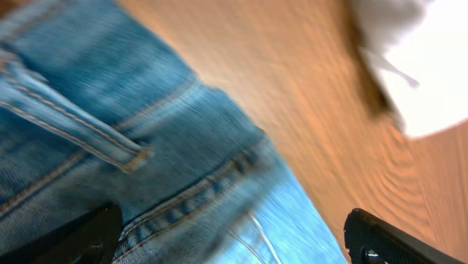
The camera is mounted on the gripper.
<question>How far is the denim at x=122, y=134 from the end of the gripper fingers? [centimetres] Roughly is fine.</question>
<answer>6 centimetres</answer>
